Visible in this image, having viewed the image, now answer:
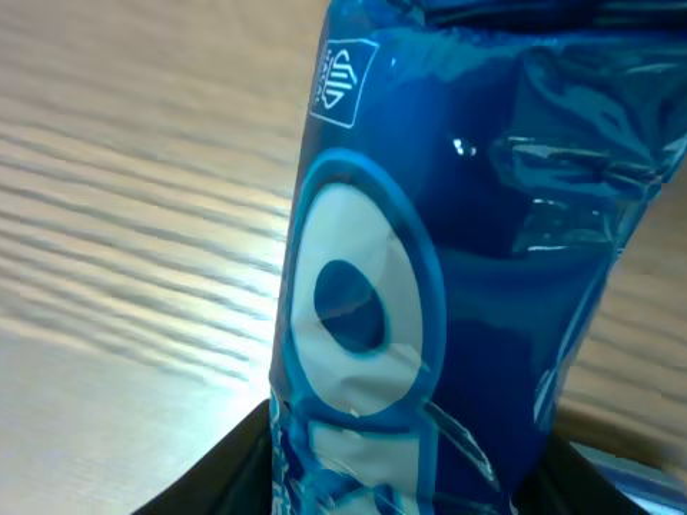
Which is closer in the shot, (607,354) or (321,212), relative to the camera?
(321,212)

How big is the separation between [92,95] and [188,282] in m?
0.071

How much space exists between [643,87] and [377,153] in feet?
0.092

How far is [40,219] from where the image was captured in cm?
18.2

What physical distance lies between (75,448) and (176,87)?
0.157 metres

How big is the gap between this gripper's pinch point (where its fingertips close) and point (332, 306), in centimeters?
4.6

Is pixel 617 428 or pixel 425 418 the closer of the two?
pixel 425 418

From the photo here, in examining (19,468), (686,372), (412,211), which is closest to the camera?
(412,211)

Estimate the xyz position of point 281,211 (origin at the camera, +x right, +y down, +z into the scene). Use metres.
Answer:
(-0.021, -0.016, 0.163)

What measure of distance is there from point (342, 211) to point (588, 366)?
0.140 meters

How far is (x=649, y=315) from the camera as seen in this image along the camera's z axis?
148 millimetres

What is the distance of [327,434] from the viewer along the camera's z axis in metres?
0.061

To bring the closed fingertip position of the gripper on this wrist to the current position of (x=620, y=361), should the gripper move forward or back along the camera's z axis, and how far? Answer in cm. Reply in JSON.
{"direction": "forward", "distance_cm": 5.9}

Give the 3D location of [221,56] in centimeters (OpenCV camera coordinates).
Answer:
(-3.9, -6.5, 15.4)

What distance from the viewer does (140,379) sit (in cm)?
19.2

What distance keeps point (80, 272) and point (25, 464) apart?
98mm

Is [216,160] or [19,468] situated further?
[19,468]

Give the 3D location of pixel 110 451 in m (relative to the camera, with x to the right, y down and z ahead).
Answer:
(-0.097, 0.082, 0.205)

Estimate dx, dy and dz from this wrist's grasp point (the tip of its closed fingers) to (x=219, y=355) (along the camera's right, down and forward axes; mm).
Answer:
(-55, 4, 88)

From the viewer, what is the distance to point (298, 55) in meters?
0.149

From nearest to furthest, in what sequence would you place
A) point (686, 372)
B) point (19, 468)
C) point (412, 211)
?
point (412, 211)
point (686, 372)
point (19, 468)

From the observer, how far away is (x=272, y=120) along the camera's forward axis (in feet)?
0.512

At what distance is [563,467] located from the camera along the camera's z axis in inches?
2.47

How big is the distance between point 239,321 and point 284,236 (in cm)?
3.8

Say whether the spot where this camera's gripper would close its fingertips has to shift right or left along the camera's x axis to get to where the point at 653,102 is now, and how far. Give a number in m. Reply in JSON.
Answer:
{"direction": "right", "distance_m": 0.022}

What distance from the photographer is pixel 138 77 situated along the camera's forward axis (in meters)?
0.161

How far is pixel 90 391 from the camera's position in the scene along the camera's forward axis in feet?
0.652
